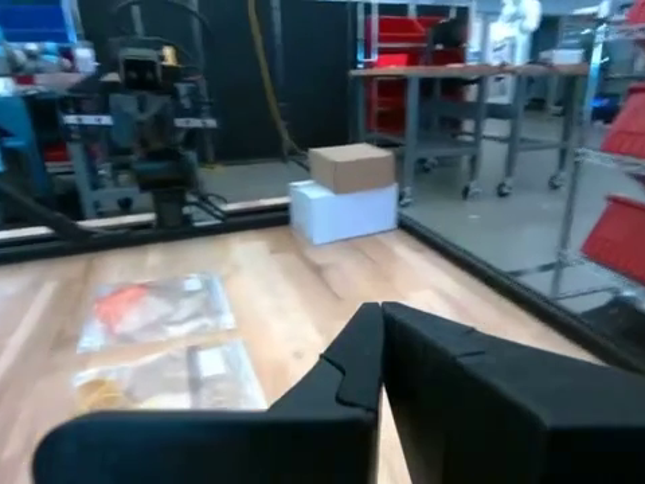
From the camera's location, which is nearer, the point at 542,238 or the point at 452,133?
the point at 542,238

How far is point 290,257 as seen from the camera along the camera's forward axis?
0.647 m

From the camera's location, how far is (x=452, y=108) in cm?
356.2

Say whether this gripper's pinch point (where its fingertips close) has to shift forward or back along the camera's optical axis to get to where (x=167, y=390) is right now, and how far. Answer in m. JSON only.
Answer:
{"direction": "forward", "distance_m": 0.272}

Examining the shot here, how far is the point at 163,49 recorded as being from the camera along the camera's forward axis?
59.0 centimetres

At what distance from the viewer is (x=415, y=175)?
4.157m

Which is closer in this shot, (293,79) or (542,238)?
(542,238)

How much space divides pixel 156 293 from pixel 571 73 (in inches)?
144.10

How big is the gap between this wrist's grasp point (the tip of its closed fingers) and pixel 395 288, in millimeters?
444

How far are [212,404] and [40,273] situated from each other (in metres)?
0.411

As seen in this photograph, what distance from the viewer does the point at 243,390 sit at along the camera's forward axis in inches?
14.89

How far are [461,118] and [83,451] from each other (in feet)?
12.714

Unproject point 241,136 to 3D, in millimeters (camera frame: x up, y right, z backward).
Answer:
(1028, -787, -4280)

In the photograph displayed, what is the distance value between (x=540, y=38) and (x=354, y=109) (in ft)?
5.940

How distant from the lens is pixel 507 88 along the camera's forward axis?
3.472m

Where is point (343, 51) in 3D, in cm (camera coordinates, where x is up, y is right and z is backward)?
(182.9, 20.4, -418.8)

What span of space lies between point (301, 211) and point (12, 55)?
7.890 ft

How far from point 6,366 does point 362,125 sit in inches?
163.34

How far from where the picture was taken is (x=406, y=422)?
82 mm

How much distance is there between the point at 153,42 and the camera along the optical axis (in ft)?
1.935

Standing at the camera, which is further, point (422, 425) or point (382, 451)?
point (382, 451)

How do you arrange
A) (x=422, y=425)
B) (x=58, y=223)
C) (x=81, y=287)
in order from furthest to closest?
(x=58, y=223) → (x=81, y=287) → (x=422, y=425)

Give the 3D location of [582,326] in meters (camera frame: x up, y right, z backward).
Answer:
(-0.083, 0.259, -0.421)

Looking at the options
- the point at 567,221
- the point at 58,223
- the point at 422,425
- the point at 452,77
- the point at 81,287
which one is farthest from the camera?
the point at 452,77

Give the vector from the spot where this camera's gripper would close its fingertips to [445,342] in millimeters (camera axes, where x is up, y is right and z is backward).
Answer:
(2, 7, 34)

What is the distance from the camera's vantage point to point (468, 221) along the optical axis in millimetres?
2959

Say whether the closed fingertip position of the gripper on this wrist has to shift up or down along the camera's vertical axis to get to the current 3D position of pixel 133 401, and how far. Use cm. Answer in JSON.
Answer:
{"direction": "down", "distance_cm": 11.5}
